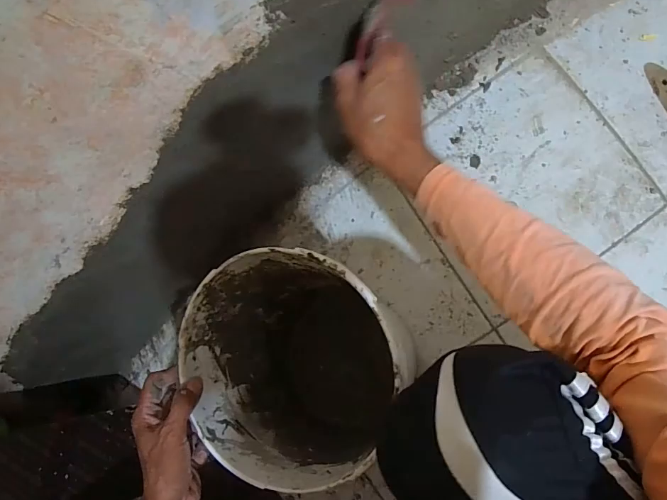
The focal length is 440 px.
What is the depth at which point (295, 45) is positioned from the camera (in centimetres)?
42.9

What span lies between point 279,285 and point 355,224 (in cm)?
16.8

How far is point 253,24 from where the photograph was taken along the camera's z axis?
372mm

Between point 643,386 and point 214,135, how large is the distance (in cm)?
48.8

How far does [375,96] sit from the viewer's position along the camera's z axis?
36.6 cm

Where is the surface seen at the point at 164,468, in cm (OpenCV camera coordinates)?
(-18.1, 20.7, 37.3)

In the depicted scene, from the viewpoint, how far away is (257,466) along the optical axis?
42.2 centimetres

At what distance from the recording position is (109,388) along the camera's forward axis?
99.6 cm

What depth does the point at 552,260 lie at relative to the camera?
0.30 meters

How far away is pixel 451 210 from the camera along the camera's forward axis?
13.45 inches

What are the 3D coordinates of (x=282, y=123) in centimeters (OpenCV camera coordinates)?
(-7.0, -15.7, 53.6)

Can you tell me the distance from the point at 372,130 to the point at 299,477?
346mm

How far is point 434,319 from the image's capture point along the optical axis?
23.37 inches

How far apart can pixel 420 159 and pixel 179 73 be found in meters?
0.24

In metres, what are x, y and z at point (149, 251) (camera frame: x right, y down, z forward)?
(-0.298, 0.002, 0.656)

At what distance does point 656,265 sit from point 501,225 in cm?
32.5

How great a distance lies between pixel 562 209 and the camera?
0.53 m
